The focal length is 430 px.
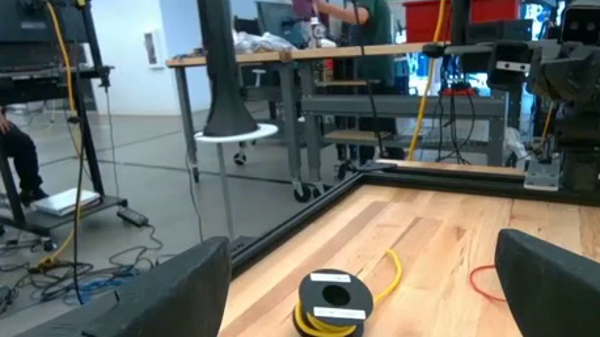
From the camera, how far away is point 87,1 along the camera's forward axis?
8.209 ft

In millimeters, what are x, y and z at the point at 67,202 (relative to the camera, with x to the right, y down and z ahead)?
(-1429, 212, 2691)

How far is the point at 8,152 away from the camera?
8.457ft

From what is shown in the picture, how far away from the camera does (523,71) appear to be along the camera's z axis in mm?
530

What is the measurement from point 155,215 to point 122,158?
1.62 meters

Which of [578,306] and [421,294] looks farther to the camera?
[421,294]

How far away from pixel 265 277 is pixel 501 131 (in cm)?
197.8

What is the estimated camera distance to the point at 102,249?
7.950ft

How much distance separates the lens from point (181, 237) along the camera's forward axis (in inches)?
98.05

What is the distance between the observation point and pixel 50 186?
3.25 m

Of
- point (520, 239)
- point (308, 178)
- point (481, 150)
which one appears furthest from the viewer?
point (308, 178)

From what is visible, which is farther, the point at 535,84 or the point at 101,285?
the point at 101,285

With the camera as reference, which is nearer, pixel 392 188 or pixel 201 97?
pixel 392 188

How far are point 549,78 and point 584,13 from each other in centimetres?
11.1

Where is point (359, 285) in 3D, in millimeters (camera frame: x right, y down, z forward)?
(56, 109, 389)

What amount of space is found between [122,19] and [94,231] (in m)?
3.99

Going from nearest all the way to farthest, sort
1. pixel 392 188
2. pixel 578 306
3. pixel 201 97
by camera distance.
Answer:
pixel 578 306 → pixel 392 188 → pixel 201 97

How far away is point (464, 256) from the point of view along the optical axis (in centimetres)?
50.6

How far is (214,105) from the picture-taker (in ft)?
6.63

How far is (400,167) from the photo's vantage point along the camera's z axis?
0.84 meters

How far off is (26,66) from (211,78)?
45.62 inches

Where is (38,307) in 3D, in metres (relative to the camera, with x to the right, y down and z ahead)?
(-1.150, 0.615, 1.915)

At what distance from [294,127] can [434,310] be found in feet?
8.25
